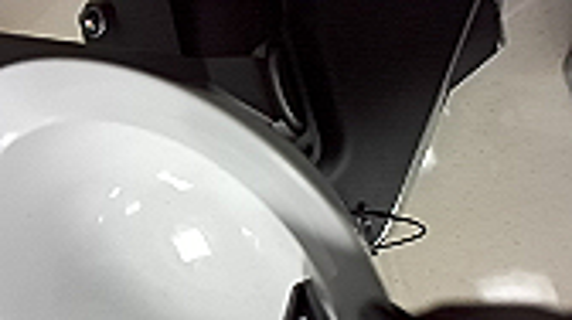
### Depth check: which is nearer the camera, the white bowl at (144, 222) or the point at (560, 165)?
the white bowl at (144, 222)

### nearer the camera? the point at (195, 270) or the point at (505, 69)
the point at (195, 270)

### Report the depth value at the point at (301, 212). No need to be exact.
10 cm

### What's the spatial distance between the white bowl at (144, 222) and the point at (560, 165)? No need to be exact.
75 cm

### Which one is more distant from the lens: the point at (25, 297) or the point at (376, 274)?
the point at (25, 297)

